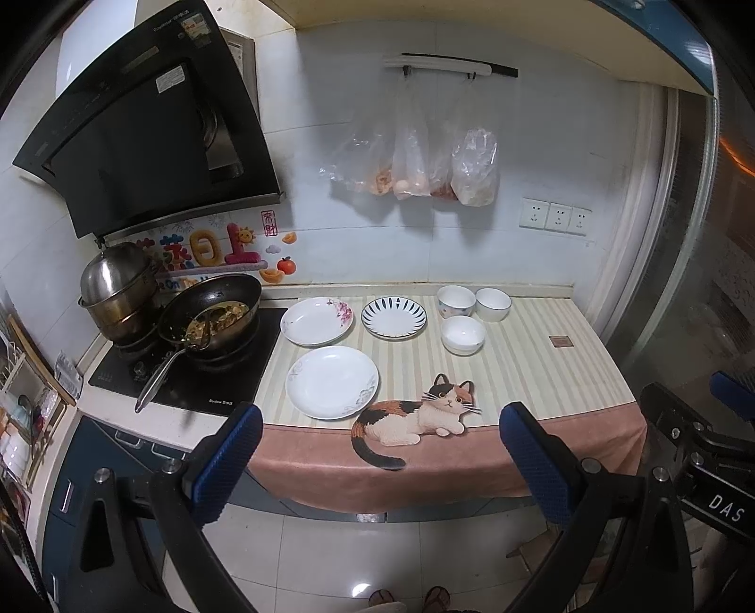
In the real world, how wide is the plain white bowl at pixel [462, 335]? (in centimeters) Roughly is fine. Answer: 11
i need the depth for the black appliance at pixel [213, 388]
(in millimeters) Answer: 618
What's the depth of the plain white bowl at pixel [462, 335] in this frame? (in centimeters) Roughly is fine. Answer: 72
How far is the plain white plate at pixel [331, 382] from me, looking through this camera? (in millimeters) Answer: 648
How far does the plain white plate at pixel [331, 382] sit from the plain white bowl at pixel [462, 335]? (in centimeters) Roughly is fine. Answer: 34
